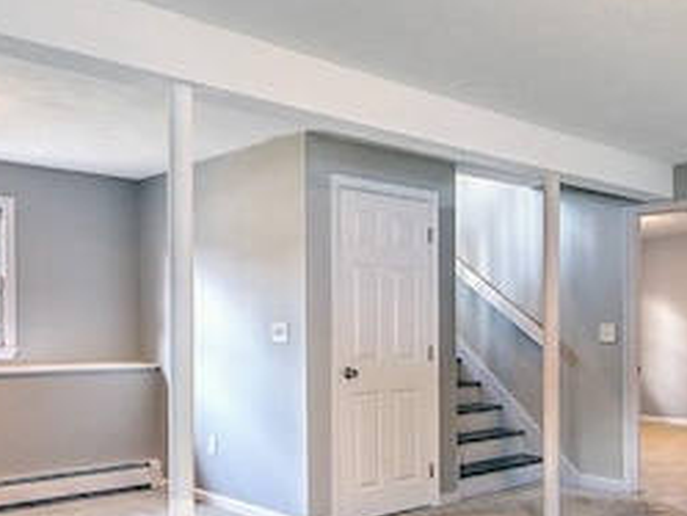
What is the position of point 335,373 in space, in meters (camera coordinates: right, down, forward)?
(-0.04, 0.73, 4.76)

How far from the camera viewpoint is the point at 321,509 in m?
4.58

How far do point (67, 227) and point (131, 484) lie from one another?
206 centimetres

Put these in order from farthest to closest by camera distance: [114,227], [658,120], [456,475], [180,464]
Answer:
[114,227] > [456,475] > [658,120] > [180,464]

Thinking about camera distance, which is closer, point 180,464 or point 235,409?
point 180,464

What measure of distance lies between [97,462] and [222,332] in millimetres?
1598

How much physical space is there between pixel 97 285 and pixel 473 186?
3.39 m

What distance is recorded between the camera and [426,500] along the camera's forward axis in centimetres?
510

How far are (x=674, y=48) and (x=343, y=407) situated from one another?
2689 mm

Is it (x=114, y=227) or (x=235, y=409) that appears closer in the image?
(x=235, y=409)

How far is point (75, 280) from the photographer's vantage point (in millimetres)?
6283

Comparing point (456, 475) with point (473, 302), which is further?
point (473, 302)

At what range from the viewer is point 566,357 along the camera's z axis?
6.13m

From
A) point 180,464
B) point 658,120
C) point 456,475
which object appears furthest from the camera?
point 456,475

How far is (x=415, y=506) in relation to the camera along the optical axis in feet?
16.5

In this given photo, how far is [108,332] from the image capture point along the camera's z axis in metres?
6.43

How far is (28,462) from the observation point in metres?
5.61

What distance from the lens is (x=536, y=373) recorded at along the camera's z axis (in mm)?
6232

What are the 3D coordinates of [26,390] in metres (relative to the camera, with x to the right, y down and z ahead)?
(-2.26, 0.98, 5.67)

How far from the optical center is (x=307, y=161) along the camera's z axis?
4.73m

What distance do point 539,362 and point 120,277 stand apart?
11.5 ft

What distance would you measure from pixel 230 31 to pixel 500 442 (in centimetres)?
400

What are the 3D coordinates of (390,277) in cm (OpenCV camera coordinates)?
(32, 15, 512)
